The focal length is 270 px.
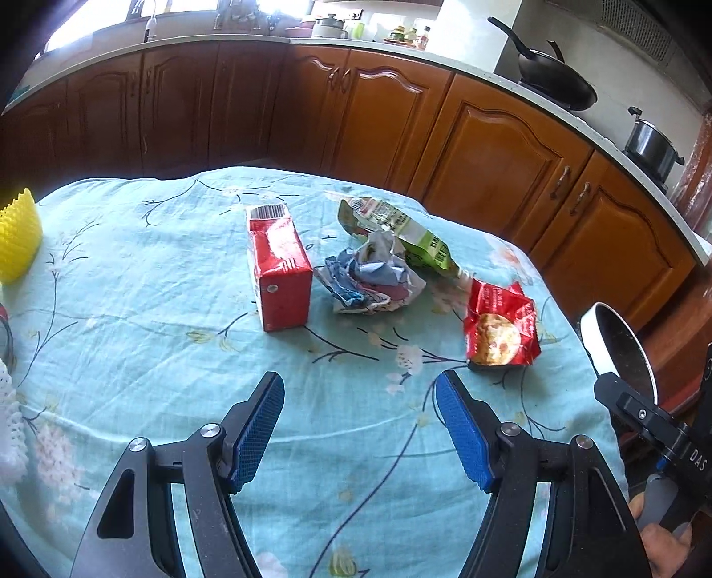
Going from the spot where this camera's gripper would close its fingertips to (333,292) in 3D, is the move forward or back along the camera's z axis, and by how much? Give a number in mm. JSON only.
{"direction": "forward", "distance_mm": 51}

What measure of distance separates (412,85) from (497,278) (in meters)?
0.785

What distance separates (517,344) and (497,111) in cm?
73.7

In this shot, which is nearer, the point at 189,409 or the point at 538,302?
the point at 189,409

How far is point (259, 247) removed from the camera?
158mm

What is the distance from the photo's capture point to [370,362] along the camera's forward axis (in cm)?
18.0

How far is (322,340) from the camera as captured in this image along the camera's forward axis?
0.594 ft

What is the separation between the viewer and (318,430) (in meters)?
0.141

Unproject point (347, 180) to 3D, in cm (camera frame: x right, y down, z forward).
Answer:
(-5.1, -51.4, 105.4)

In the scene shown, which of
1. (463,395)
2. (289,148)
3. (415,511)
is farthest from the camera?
(289,148)

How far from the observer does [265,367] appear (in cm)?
15.7

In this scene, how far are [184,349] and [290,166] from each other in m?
1.333

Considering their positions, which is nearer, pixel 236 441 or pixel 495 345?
pixel 236 441

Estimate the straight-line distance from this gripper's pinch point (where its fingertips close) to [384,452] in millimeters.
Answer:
53

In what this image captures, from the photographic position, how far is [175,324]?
155mm

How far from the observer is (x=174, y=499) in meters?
0.089

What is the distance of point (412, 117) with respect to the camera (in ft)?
2.418

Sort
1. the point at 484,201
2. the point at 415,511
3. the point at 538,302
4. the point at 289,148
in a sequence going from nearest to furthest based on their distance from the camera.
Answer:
the point at 415,511 < the point at 538,302 < the point at 484,201 < the point at 289,148

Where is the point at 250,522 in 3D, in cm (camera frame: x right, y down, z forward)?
(-5.5, 10.8, 9.6)

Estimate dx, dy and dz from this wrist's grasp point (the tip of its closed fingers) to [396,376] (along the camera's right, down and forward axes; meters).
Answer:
(0.024, 0.013, 0.047)

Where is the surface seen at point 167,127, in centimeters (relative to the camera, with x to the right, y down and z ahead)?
(-84.9, -78.3, 79.4)

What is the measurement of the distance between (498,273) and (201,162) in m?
1.396

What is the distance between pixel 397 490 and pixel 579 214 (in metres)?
0.791

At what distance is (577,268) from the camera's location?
23.92 inches

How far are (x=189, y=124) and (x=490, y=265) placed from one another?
134.0 centimetres

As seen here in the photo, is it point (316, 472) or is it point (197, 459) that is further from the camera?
point (316, 472)

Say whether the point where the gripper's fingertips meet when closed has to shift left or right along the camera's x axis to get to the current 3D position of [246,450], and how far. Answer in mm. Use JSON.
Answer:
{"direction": "left", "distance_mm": 35}
